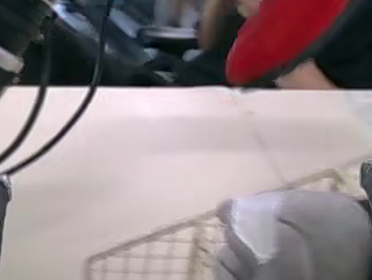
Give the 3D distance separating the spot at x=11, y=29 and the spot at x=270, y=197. Approx. 20.7 cm
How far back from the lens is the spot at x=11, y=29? Approx. 33.0 cm
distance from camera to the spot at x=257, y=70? Approx. 32.9 cm
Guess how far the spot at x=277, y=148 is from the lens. Approx. 67.5 cm
